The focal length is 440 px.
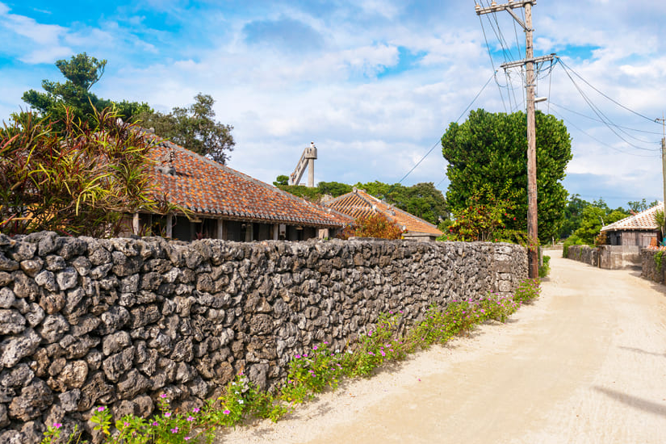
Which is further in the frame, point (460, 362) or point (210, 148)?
point (210, 148)

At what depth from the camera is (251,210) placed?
13.9 m

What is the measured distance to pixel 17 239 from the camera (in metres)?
3.20

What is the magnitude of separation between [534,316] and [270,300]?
27.7ft

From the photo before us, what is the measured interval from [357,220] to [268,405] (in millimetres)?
16604

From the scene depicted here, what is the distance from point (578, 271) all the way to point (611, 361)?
20637 mm

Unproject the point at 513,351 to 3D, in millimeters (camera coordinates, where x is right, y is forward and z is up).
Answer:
(3141, 7761, -2251)

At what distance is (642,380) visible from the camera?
621 centimetres

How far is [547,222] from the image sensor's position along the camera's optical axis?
19363mm

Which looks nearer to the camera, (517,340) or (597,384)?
(597,384)

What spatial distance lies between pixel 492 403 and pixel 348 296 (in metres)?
2.28

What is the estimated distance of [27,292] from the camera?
10.4 ft

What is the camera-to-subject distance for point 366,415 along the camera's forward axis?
4939mm

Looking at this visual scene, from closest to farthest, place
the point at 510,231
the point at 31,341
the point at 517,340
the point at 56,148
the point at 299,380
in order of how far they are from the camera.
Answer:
the point at 31,341 < the point at 56,148 < the point at 299,380 < the point at 517,340 < the point at 510,231

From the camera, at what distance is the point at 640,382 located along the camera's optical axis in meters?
6.14

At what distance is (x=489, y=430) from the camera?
181 inches

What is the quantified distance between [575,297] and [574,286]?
365 centimetres

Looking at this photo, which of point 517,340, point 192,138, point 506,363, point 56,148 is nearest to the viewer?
point 56,148

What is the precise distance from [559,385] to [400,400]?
2.29 metres

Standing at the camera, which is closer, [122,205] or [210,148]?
[122,205]

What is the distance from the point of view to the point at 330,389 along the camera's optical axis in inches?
222

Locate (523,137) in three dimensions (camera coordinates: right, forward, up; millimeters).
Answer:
(8087, 18737, 3594)

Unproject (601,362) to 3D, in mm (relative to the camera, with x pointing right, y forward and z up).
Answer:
(4231, 7090, -2210)
